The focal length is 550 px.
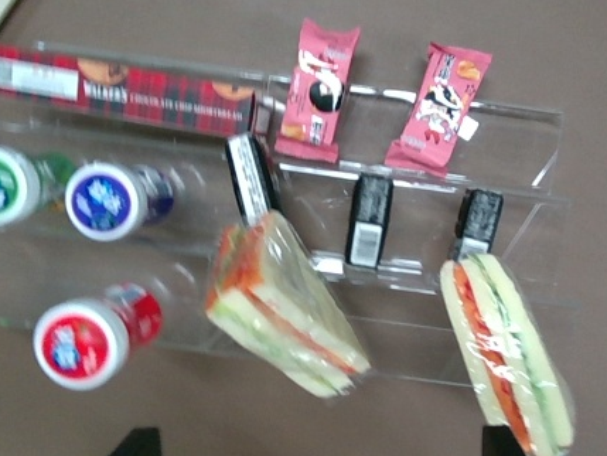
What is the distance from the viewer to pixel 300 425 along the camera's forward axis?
59.2 cm

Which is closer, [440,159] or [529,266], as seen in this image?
[440,159]

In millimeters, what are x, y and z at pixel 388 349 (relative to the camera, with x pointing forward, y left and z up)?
(572, -91, -129)

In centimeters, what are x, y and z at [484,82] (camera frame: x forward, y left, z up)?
(53.6, -18.2, 14.6)

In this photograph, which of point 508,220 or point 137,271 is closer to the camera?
point 508,220

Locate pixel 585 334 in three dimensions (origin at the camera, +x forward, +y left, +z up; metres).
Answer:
(0.545, -0.298, -0.113)

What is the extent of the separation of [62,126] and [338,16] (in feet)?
0.981

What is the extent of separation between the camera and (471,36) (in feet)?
1.750

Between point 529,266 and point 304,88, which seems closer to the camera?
point 304,88

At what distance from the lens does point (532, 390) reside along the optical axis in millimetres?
325

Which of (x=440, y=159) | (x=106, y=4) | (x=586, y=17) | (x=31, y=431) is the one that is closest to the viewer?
(x=440, y=159)

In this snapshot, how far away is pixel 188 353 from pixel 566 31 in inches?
20.20

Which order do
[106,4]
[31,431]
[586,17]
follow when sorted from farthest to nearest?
[31,431], [106,4], [586,17]

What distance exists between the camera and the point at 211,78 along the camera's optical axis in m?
0.564

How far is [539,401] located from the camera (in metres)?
0.322

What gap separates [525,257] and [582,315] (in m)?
0.088

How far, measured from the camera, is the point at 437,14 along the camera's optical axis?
21.09 inches

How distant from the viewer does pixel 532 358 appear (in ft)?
1.098

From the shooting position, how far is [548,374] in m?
0.327

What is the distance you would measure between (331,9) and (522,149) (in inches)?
9.37

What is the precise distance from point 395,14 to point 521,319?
33.8cm

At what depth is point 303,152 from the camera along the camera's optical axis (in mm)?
510

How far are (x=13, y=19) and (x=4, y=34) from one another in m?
0.018
